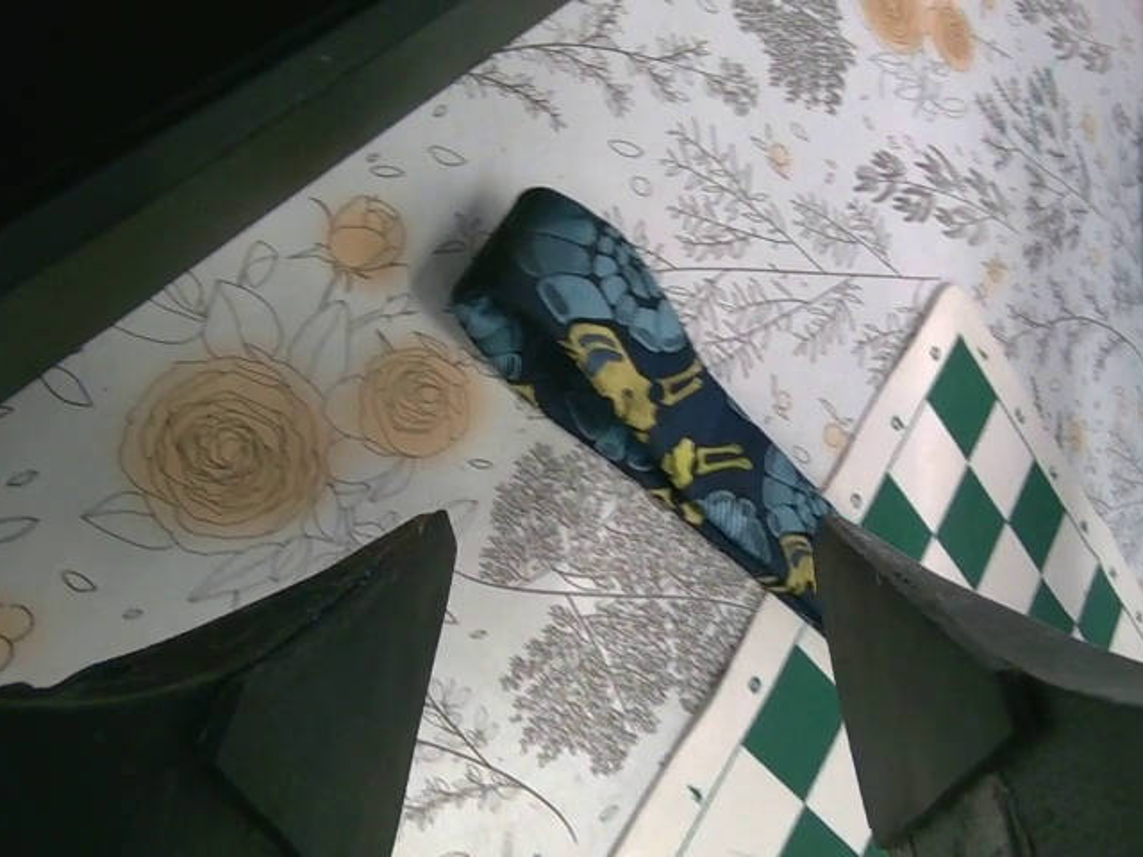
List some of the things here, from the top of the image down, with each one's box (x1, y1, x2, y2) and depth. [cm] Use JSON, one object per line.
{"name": "dark blue patterned cloth", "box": [452, 189, 830, 627], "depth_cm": 16.9}
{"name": "green white checkered board", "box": [614, 598, 882, 857], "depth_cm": 23.9}

